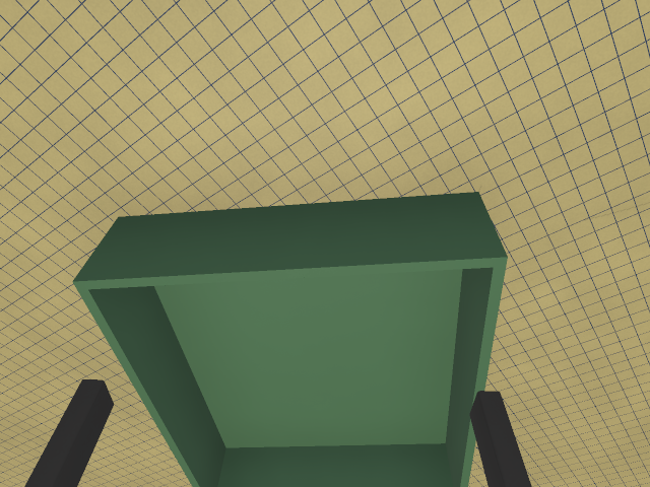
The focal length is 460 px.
(1) Depth check: is pixel (x=114, y=421) in front of the tray seen at (x=310, y=342) from the camera's point of view? (Y/N)
Solution: N
(2) In this image, which is closer: pixel (x=296, y=428) or pixel (x=344, y=203)?
Solution: pixel (x=344, y=203)
(3) Guess how far pixel (x=361, y=108) is from the lens.
Solution: It's 16.5 cm away.
(4) Less than 30 cm between the lens and pixel (x=142, y=2)? (Y/N)
Solution: Y
(5) how far between pixel (x=142, y=2) and pixel (x=114, y=421)
Solution: Close to 25.6 cm.
(6) Can you measure pixel (x=296, y=428) to the tray seen at (x=310, y=342)?
Solution: Estimated: 8.3 cm.
(7) What's the range from the camera to pixel (x=145, y=365)?
Solution: 20.5 cm from the camera.
